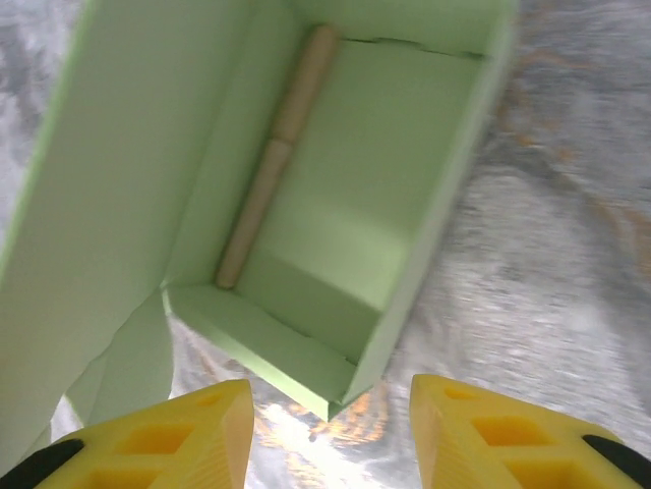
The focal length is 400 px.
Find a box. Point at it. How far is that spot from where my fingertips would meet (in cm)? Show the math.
Where the fingertips would meet: at (331, 395), depth: about 9.3 cm
Box: at (170, 91), depth: about 13.2 cm
Forward = object depth - fingertip depth = 13.2 - 9.3 = 3.9 cm
Right of the fingertips: about -5.4 cm
Down from the fingertips: about -8.7 cm
Straight-line distance = sqrt(forward^2 + right^2 + down^2) = sqrt(3.9^2 + (-5.4)^2 + (-8.7)^2) = 11.0 cm
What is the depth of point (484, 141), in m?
0.16
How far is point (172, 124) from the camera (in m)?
0.14
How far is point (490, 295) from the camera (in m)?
0.16
